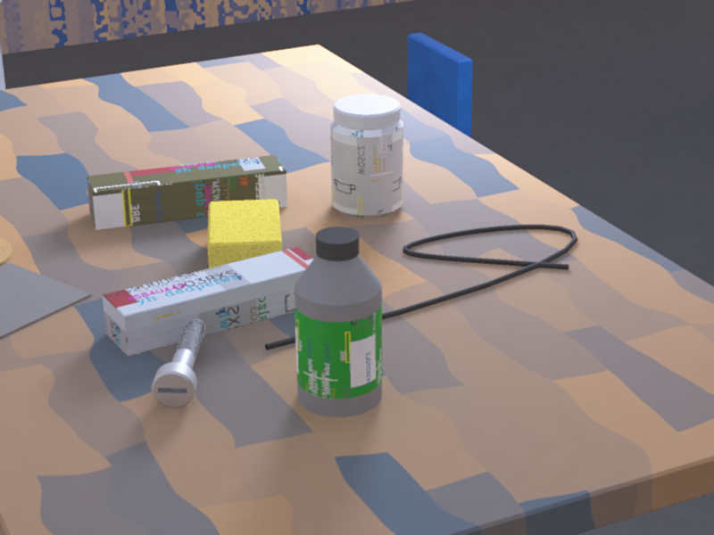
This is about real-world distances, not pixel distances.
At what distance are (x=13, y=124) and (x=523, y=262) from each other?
640 millimetres

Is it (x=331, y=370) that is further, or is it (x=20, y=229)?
(x=20, y=229)

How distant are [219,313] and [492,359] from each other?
0.707 ft

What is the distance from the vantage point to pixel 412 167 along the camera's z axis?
1.479 meters

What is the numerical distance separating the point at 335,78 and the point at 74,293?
0.622 meters

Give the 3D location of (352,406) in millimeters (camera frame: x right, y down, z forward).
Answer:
(-3, 97, 1034)

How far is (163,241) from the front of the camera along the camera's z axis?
4.321ft

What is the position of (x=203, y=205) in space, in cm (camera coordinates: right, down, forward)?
(-14.2, -5.7, 136.0)

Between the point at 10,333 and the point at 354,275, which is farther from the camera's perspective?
the point at 10,333

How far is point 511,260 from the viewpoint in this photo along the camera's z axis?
1.262 metres

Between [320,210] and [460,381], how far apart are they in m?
0.344

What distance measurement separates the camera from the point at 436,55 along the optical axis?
2.721 meters

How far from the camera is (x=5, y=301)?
1.202 meters

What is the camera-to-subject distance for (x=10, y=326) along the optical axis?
3.811 ft

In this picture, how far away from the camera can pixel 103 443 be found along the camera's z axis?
1.007 metres

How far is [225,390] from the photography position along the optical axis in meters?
1.073

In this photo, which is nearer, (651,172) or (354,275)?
(354,275)

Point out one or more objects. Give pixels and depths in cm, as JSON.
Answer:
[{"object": "sponge", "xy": [243, 230], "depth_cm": 124.5}]
